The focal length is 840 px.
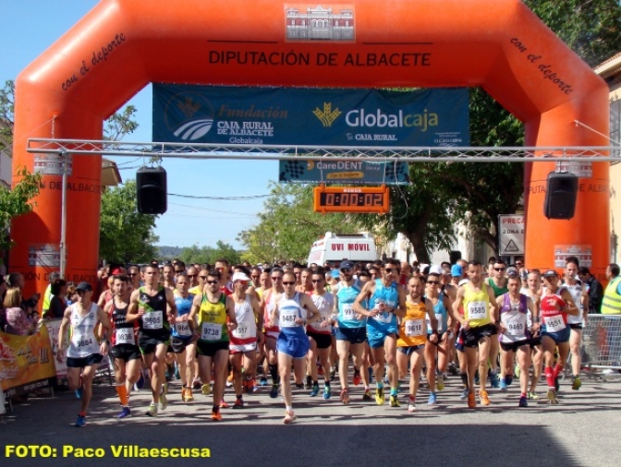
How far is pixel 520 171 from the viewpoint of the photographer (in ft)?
83.7

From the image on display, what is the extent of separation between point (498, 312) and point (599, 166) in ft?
18.3

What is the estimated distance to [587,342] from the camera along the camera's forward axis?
13.5m

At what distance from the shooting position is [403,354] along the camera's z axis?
1078cm

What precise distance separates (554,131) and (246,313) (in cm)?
714

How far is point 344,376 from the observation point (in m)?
11.3

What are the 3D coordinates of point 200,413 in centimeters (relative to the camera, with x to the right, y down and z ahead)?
(-138, 224, 1050)

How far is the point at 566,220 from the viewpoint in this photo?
49.1ft

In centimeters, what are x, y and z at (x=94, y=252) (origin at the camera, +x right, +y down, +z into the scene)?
(-385, 34, 1502)

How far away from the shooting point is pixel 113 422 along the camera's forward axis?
9.84 metres

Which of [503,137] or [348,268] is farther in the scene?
[503,137]

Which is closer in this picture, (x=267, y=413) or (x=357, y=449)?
(x=357, y=449)

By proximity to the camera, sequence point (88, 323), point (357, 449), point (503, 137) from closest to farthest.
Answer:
1. point (357, 449)
2. point (88, 323)
3. point (503, 137)

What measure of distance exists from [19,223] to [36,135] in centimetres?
156

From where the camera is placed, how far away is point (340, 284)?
1244 cm

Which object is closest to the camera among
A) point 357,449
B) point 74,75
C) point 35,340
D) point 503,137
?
point 357,449

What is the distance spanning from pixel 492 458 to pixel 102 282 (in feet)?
31.2

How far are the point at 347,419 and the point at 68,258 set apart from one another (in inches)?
266

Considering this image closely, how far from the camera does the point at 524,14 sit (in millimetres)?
14609

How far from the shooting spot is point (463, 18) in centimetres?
1459

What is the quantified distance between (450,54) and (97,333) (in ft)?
26.1

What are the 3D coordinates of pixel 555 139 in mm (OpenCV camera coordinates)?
(4407, -1685, 15109)

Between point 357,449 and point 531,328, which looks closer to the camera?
point 357,449
